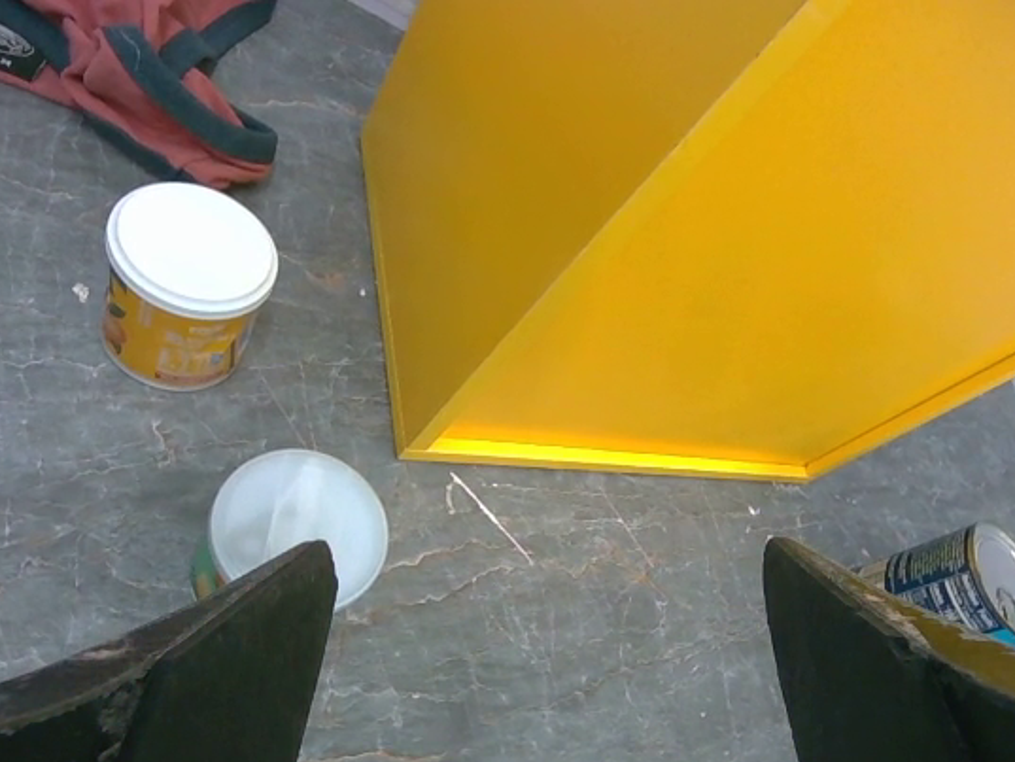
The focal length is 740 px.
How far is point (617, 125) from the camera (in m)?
0.254
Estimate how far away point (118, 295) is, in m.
0.303
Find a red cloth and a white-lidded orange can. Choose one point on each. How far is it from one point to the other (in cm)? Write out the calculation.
Red cloth: at (121, 57), depth ≈ 34.5 cm
White-lidded orange can: at (193, 259), depth ≈ 30.5 cm
Offset in the image plane ≈ 12.0 cm
Depth offset = 34.5 - 30.5 = 4.0 cm
Distance = √(offset in the image plane² + depth offset²) = √(12.0² + 4.0²) = 12.6 cm
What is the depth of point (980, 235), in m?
0.320
